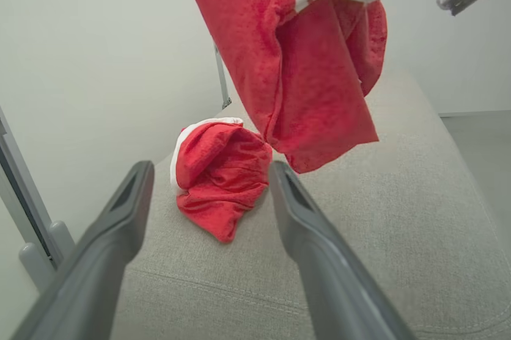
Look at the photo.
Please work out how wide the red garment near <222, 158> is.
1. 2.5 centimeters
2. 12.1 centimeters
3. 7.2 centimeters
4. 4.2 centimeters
2
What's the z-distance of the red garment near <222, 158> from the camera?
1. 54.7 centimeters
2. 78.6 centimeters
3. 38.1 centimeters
3
